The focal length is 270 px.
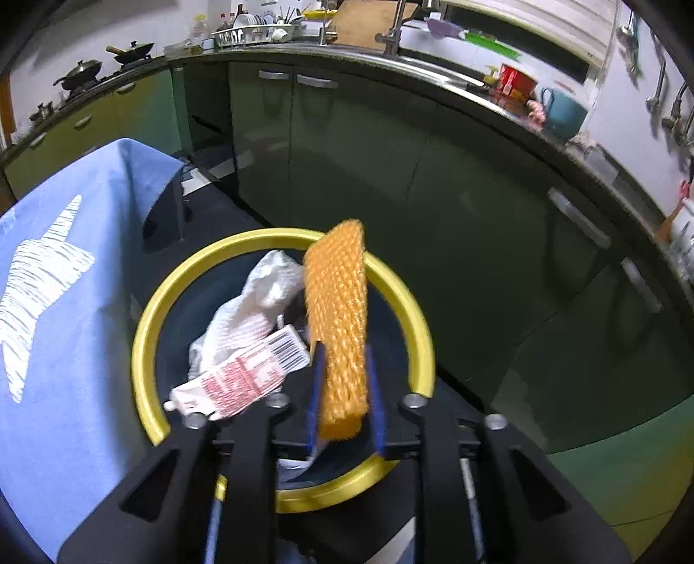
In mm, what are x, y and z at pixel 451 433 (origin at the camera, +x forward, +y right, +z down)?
(62, 30, 42)

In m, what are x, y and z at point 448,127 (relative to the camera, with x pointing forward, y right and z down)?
(0.383, 0.183, -0.276)

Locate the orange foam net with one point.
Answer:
(341, 326)

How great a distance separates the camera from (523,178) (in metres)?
0.344

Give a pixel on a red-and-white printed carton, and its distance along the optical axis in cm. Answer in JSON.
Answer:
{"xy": [243, 378], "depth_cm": 17.5}

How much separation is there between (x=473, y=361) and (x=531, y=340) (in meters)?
0.221

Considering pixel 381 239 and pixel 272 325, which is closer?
pixel 272 325

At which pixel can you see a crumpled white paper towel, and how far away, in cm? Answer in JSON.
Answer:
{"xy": [256, 308], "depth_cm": 22.9}

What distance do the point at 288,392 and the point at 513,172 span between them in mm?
459

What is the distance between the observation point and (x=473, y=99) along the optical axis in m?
0.317

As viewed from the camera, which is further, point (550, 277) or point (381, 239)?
point (381, 239)

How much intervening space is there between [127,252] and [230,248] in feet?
0.354

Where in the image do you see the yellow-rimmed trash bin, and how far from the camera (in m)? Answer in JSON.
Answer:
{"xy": [148, 313], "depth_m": 0.175}

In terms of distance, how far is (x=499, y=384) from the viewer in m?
0.657

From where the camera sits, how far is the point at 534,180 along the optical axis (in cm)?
32.9

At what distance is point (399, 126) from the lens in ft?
1.474

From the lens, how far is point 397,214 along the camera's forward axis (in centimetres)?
59.5

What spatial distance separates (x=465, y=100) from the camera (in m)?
0.327

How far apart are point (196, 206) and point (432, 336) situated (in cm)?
128.1

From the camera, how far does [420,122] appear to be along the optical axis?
414 millimetres
